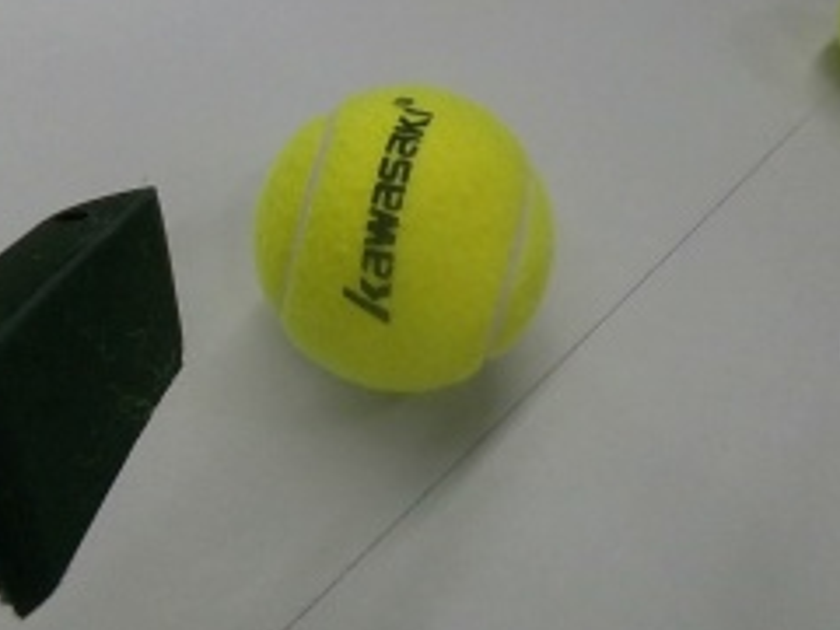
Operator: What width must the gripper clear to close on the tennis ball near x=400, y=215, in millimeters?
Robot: The tennis ball near x=400, y=215: about 60 mm.
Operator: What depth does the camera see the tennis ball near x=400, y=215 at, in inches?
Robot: About 5.5 in from the camera.
